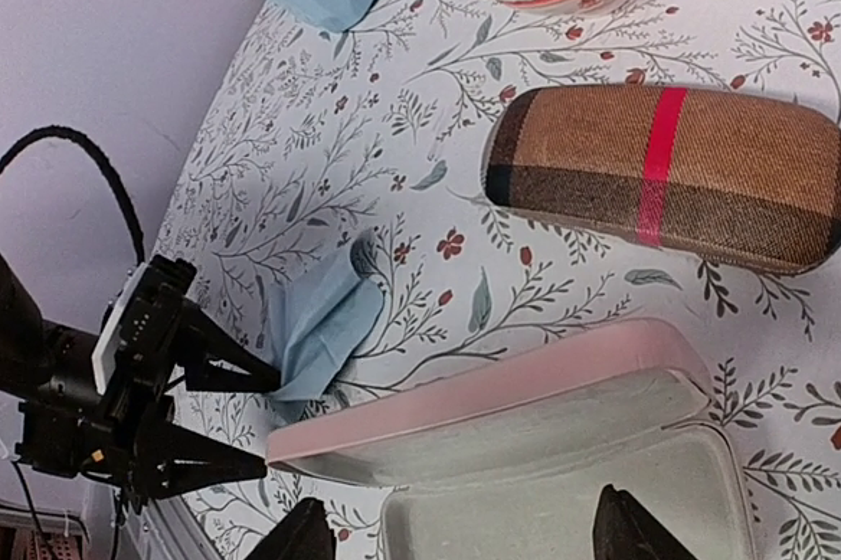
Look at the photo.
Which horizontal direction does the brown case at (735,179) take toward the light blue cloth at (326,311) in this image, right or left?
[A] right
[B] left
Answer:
[B] left
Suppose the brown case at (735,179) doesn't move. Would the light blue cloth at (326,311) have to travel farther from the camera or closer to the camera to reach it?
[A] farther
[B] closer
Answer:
[B] closer
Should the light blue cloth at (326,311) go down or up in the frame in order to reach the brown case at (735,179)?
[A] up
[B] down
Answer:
[A] up
